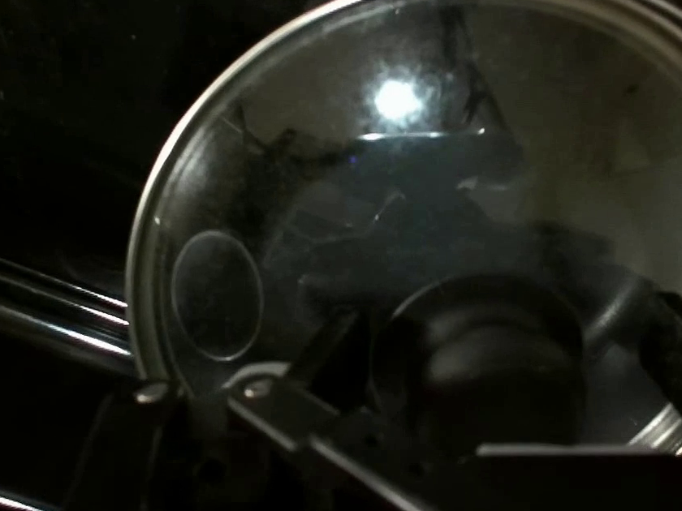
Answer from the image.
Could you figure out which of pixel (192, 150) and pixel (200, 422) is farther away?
pixel (192, 150)
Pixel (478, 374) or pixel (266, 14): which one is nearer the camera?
pixel (478, 374)
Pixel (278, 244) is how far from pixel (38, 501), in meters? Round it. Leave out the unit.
0.15
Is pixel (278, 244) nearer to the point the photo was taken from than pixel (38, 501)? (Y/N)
Y
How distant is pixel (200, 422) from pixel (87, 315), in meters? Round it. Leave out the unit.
0.21
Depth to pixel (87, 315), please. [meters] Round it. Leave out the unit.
0.30
